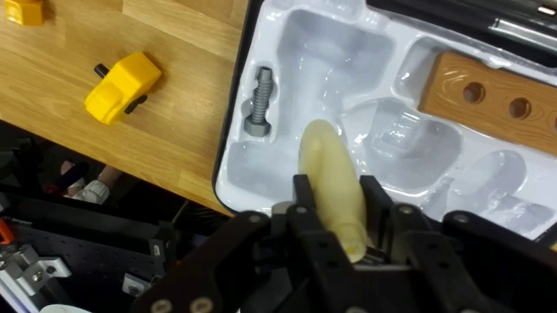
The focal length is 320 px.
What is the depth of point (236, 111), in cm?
22.9
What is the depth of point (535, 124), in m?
0.202
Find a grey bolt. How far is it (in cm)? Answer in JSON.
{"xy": [260, 102], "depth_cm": 22.5}
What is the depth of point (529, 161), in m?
0.221
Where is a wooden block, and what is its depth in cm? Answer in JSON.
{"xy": [492, 100], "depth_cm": 20.0}
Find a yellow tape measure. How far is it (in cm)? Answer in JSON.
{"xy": [124, 88], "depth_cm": 25.6}
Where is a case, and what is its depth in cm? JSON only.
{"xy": [257, 174], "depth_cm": 25.7}
